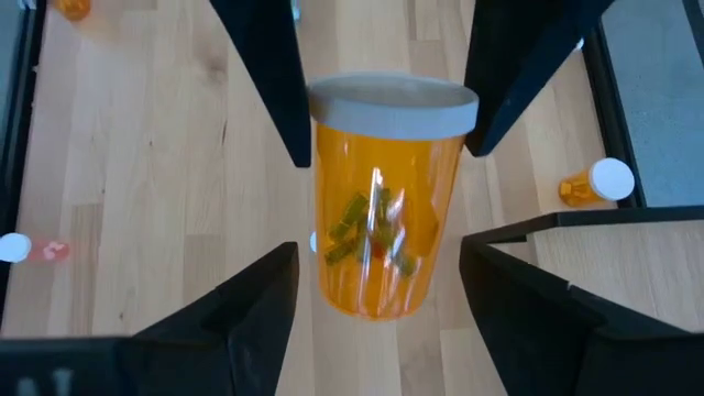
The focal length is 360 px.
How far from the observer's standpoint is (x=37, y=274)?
391 mm

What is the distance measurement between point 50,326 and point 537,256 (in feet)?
1.602

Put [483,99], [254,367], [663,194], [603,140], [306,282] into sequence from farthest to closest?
[663,194], [603,140], [306,282], [483,99], [254,367]

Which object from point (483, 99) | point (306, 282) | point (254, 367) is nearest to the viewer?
point (254, 367)

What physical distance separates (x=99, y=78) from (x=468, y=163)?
0.470 meters

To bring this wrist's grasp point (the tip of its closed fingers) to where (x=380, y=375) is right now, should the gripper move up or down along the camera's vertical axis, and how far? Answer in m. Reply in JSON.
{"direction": "down", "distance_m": 0.172}

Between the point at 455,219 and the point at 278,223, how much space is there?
20.7cm

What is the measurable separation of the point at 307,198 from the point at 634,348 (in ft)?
1.248

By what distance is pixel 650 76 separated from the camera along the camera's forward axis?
1.409 metres

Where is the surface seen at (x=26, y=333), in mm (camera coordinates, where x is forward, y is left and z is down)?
(378, 348, 146)

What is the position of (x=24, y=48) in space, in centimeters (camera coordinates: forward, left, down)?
(43.8, 40.6, -18.5)

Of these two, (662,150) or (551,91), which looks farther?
(662,150)

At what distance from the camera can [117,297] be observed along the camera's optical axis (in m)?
0.388

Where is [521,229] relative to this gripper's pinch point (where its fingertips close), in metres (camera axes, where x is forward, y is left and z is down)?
(0.179, -0.128, 0.007)

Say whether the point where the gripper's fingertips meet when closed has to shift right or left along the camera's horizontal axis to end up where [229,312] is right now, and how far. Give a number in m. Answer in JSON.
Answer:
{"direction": "left", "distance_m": 0.032}

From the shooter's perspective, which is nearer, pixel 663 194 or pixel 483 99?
pixel 483 99

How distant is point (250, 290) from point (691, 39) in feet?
6.879

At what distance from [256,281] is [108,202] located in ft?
1.393

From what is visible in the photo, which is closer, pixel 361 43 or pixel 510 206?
pixel 510 206

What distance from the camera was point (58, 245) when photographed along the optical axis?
393 millimetres

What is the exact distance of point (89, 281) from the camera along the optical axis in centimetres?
39.1

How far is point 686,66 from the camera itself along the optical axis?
4.675 ft

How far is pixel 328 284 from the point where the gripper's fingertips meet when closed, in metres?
0.020

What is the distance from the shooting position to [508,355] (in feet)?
0.272

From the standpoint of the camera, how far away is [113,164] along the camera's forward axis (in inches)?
16.49

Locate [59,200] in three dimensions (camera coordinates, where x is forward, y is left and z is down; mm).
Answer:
(408, 338, 3)

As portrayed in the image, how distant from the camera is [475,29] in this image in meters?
0.093
